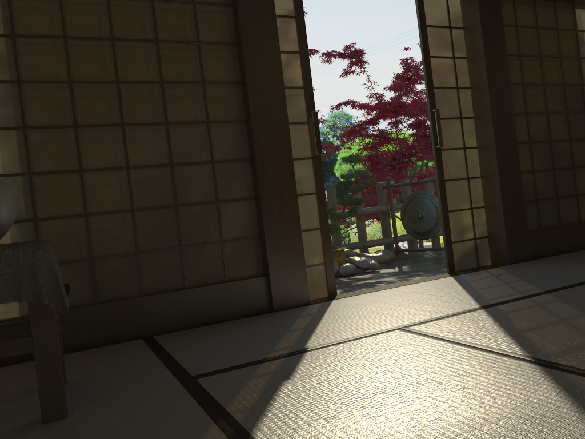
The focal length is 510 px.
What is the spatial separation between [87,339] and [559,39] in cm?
454

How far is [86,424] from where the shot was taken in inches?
62.5

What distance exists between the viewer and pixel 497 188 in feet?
13.3

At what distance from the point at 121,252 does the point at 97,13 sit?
4.55ft

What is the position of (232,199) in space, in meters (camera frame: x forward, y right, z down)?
(3.20, -0.38, -0.12)

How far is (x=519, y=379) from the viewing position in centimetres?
154

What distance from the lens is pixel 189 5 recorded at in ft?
10.3

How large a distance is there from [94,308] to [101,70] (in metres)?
1.36

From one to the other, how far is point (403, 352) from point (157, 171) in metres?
1.81

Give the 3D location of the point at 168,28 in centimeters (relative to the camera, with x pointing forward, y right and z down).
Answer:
(309, -75, -116)

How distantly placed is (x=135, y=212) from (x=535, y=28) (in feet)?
12.3

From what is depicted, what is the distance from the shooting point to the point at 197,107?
314 centimetres

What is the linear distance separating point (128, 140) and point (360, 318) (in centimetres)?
167

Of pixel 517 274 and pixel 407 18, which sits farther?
pixel 407 18

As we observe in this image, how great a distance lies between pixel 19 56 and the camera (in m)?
2.74

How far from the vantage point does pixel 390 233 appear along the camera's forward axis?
6.93 metres

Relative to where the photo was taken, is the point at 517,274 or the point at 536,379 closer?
the point at 536,379

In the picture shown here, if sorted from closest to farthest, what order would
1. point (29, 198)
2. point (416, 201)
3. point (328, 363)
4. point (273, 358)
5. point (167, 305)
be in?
point (328, 363), point (273, 358), point (29, 198), point (167, 305), point (416, 201)

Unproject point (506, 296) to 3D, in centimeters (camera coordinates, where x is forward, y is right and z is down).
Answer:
(279, 118, 42)

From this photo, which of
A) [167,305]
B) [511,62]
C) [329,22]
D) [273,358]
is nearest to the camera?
[273,358]

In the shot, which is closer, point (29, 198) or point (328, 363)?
point (328, 363)

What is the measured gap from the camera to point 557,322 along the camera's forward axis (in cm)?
213

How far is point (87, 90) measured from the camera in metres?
2.88
